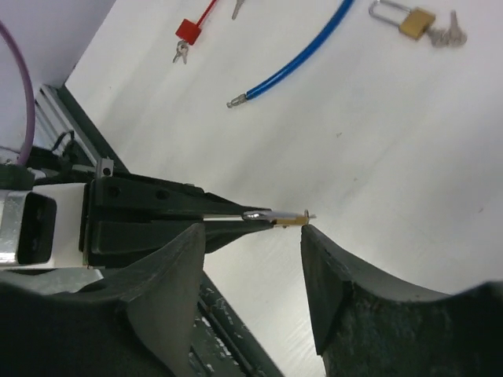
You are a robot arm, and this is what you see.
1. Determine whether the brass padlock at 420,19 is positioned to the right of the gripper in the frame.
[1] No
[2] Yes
2
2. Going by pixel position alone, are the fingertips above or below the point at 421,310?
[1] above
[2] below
1
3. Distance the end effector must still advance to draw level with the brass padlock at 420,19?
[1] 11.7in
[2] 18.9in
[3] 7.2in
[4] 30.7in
1
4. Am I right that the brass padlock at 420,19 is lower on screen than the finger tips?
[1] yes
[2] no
2
